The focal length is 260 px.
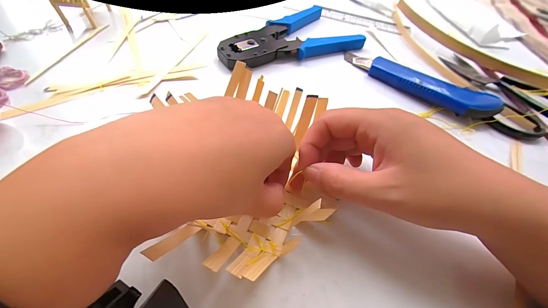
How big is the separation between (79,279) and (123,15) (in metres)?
0.37

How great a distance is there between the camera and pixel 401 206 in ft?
0.49

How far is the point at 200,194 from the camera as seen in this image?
0.11 metres

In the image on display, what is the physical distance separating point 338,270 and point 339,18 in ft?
1.21

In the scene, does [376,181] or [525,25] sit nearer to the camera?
[376,181]

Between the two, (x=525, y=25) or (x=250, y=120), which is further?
(x=525, y=25)

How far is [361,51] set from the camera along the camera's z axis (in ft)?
1.15

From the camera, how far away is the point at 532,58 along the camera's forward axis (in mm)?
385

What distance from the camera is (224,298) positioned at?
16.7 cm

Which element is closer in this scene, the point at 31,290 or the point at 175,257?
the point at 31,290

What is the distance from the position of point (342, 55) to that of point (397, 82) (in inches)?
3.25

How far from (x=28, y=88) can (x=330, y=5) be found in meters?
0.44

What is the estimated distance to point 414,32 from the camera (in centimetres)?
39.2

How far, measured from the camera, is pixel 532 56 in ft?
1.27

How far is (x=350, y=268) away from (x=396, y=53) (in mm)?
302

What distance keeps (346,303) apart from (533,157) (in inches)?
11.31

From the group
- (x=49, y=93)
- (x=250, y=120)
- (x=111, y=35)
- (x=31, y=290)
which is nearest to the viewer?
(x=31, y=290)

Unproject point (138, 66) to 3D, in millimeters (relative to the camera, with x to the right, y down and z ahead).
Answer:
(-156, -102, 287)

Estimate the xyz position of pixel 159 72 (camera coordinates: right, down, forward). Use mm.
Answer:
(-132, -93, 285)

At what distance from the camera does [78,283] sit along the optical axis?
0.09m

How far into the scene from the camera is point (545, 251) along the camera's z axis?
0.463 ft

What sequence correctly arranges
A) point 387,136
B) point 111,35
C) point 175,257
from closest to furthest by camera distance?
1. point 387,136
2. point 175,257
3. point 111,35

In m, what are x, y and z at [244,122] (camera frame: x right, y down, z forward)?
(-0.016, -0.016, 0.132)
